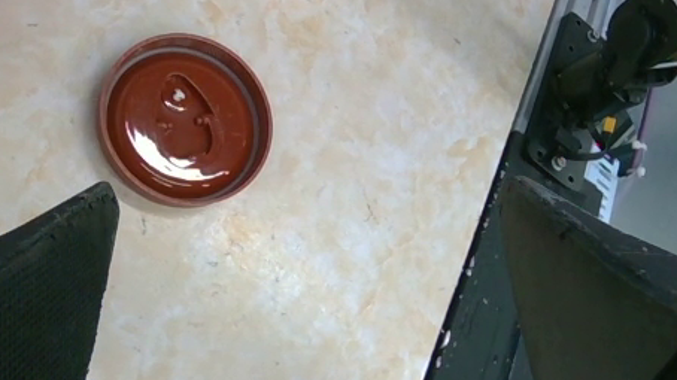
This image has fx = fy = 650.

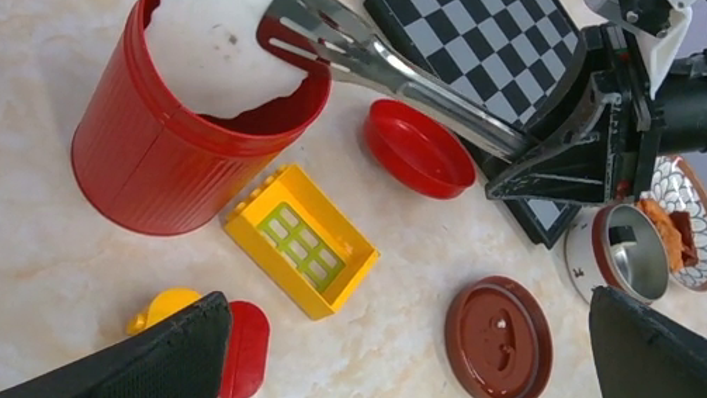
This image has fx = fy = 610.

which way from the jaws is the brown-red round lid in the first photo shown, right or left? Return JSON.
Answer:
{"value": "left"}
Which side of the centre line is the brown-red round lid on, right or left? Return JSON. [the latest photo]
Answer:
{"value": "right"}
